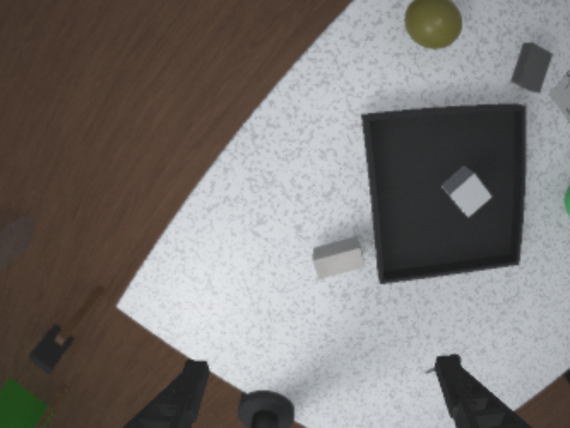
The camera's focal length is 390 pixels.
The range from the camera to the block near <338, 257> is 41.9 centimetres.
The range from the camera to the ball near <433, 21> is 30.4 centimetres.
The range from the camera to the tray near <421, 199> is 41.8 centimetres.
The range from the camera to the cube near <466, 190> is 37.4 centimetres.
